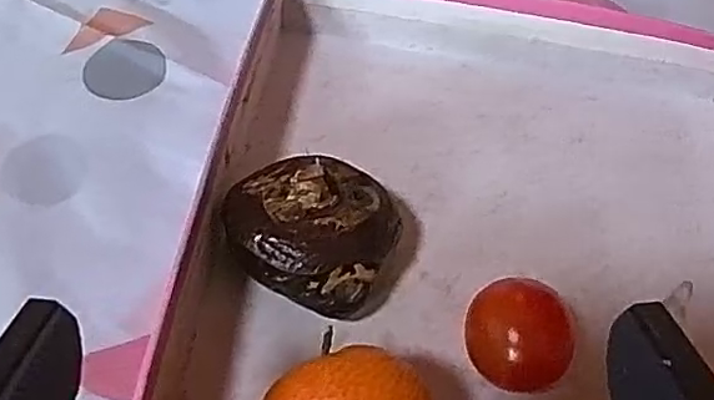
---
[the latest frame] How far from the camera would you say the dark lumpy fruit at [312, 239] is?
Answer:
193 millimeters.
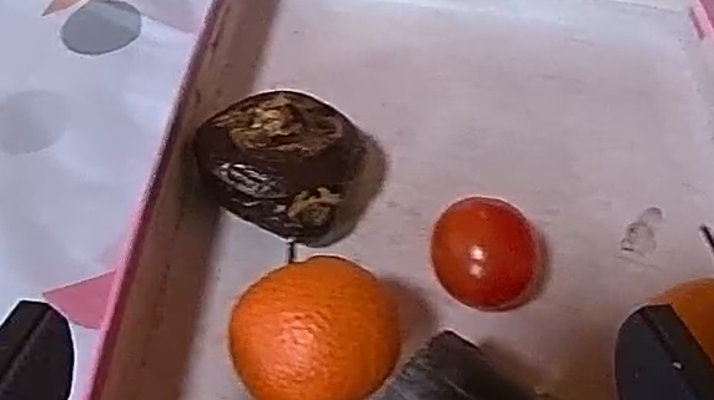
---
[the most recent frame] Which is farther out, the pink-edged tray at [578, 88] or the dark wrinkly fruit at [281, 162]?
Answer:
The pink-edged tray.
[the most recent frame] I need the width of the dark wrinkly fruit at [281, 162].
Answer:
45 millimeters.
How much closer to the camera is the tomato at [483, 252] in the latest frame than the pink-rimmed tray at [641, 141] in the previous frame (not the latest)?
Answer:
80 millimeters.
